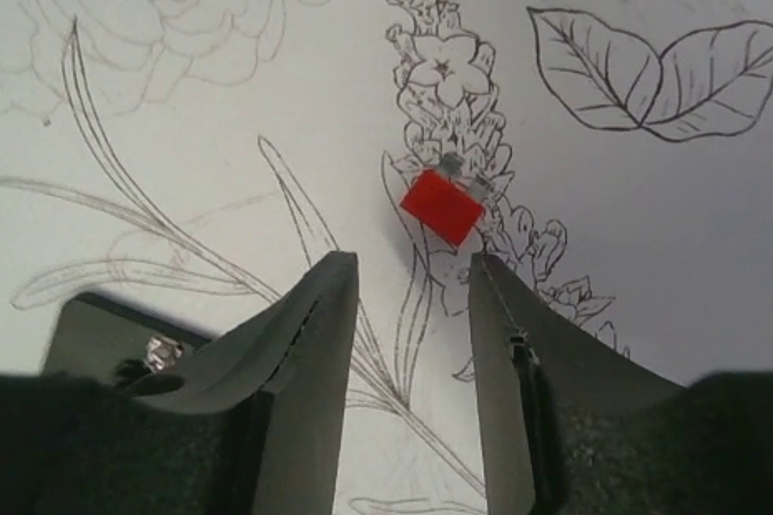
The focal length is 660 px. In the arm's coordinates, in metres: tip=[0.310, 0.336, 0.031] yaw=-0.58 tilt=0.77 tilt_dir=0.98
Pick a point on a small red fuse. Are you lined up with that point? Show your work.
Small red fuse: pixel (448, 208)
Going straight down, the gripper lands at: (401, 246)
Offset right in the picture ~ 0.012 m
Offset up in the picture ~ 0.010 m
Picture right, in the arm's axes = (cos(yaw), sin(yaw)) = (cos(-0.58), sin(-0.58)) = (0.836, -0.548)
Picture up, in the arm's axes = (-sin(yaw), cos(yaw)) = (0.548, 0.836)
Move = offset right * picture right + offset up * picture up = 0.012 * (0.836, -0.548) + 0.010 * (0.548, 0.836) = (0.016, 0.002) m
Goal = tip + move = (0.310, 0.336) + (0.016, 0.002) = (0.326, 0.338) m
Distance to move = sqrt(0.016**2 + 0.002**2) = 0.016 m
Lined up (within 0.02 m)? 0.016 < 0.02, so yes
